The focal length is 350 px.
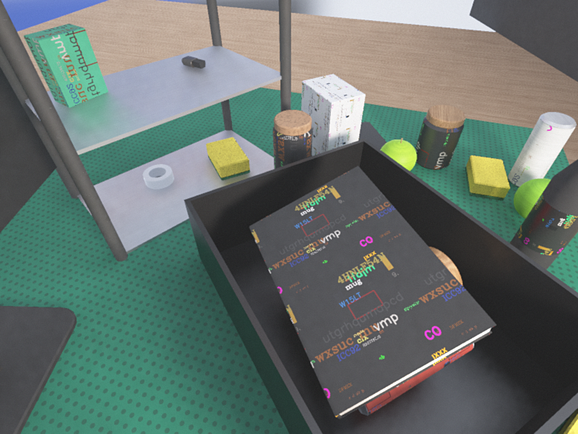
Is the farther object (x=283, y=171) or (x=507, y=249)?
(x=283, y=171)

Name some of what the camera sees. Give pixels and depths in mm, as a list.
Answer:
- can (542, 147): 598 mm
- plug (193, 62): 593 mm
- sponge (227, 158): 668 mm

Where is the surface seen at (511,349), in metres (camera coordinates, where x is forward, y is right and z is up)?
(0.432, 0.274, -0.164)

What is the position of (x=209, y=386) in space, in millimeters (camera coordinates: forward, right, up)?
(404, -91, -196)

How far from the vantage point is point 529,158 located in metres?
0.621

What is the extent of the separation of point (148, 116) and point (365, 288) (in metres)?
0.363

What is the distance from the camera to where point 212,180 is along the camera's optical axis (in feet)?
2.206

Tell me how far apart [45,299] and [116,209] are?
18.4 centimetres

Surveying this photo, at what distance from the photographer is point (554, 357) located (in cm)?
39.6

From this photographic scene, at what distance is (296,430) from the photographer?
32.2 centimetres

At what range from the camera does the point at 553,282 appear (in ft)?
1.201

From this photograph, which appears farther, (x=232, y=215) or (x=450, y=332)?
(x=232, y=215)

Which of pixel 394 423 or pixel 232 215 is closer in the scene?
pixel 394 423

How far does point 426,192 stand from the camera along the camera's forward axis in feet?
1.571

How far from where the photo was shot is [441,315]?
317 mm

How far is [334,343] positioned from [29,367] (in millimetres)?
360

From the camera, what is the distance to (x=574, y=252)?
0.548 meters

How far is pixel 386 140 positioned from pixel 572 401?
59.6cm
